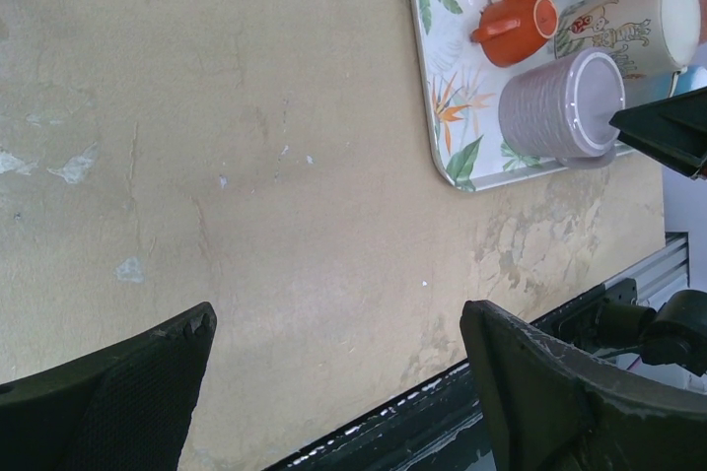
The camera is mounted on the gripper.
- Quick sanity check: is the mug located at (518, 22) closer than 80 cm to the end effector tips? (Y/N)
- Y
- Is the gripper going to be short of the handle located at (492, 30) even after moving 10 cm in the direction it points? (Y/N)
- Y
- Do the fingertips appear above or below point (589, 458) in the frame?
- above
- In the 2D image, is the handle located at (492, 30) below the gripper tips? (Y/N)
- N
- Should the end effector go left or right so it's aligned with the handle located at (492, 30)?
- right
